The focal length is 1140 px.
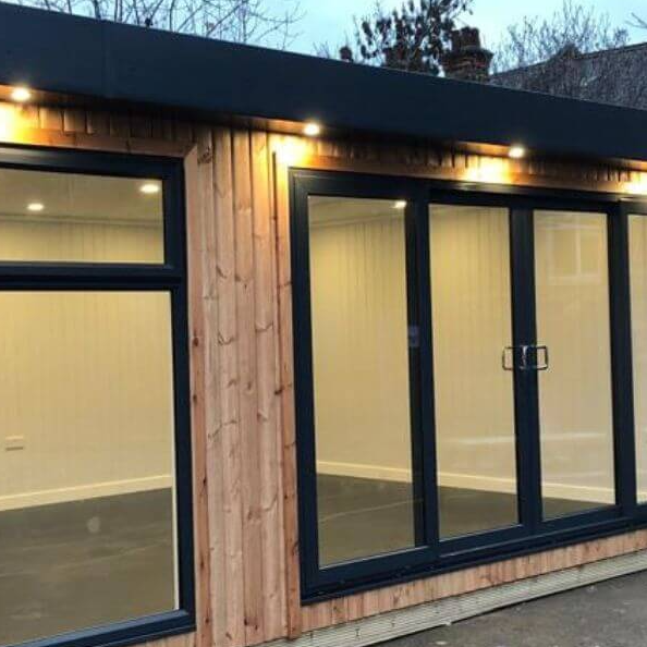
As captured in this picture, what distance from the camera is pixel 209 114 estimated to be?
16.2 feet

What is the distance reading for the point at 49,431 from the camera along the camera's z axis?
6.39 meters

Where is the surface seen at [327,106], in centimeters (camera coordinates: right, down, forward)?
(2, -98, 516)

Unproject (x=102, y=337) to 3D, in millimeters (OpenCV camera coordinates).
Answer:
(-1060, 66, 5455)

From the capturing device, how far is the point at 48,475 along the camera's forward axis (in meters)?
6.32

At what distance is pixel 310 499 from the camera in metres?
5.35

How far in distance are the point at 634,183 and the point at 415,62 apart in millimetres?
10608

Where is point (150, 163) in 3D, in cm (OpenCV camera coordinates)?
(-73, -68, 483)

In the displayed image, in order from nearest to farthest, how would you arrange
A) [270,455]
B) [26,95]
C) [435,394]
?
[26,95]
[270,455]
[435,394]

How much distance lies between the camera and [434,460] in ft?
19.6

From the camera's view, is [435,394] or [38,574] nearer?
[38,574]

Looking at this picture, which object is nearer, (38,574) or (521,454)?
(38,574)

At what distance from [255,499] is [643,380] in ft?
10.9

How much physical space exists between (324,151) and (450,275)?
1175 millimetres

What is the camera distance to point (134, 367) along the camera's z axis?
5258 mm

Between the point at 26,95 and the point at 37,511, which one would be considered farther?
the point at 37,511

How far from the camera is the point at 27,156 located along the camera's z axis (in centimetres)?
444

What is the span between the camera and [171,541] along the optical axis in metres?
4.93

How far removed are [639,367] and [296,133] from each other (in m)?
3.16

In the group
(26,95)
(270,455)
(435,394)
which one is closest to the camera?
(26,95)

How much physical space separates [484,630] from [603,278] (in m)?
2.43

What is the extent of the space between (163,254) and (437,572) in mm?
2276

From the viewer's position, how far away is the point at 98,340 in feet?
18.1
